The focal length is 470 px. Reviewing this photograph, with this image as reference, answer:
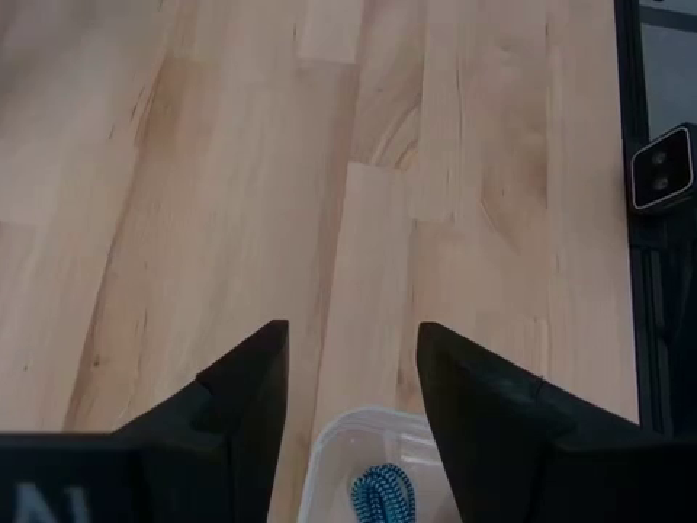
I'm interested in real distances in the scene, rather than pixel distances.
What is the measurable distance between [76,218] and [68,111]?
0.08 m

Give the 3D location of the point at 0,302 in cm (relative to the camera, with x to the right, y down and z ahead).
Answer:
(-20.5, 2.4, 26.1)

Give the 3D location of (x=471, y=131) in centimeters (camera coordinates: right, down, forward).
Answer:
(8.8, -9.3, 34.5)

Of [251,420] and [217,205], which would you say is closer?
[251,420]

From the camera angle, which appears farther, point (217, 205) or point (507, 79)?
point (507, 79)

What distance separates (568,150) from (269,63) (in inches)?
8.92

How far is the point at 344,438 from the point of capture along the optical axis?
0.889 ft

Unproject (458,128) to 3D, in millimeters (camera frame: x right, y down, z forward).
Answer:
(78, -95, 344)

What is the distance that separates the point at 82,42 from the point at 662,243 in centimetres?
41.8

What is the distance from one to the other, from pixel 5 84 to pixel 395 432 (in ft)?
1.12

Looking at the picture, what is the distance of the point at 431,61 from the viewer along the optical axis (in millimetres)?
359

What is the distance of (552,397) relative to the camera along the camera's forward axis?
2.85 inches

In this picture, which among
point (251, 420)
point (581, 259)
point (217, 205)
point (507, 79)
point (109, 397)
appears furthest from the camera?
point (507, 79)

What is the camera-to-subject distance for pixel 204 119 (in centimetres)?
31.6

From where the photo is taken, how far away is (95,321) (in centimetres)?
26.7

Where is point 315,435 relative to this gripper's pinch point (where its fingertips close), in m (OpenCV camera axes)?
(-0.022, 0.080, 0.159)

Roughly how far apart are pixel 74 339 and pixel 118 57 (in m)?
0.20

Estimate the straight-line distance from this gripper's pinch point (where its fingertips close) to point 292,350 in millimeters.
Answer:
178

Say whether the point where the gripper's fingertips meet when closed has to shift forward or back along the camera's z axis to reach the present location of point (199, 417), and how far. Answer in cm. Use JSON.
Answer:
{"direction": "back", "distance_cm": 4.8}

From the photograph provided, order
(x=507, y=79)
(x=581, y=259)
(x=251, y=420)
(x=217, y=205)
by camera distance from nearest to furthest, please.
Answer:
1. (x=251, y=420)
2. (x=217, y=205)
3. (x=581, y=259)
4. (x=507, y=79)

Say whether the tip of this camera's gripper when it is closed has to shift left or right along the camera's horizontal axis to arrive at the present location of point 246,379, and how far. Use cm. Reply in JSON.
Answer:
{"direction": "left", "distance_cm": 1.9}

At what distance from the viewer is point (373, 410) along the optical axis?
27.8 cm

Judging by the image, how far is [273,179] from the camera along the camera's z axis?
311 millimetres

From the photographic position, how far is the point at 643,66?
40.5cm

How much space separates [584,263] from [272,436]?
0.982 ft

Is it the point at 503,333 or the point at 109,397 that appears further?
the point at 503,333

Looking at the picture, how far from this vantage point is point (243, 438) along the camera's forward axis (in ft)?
0.21
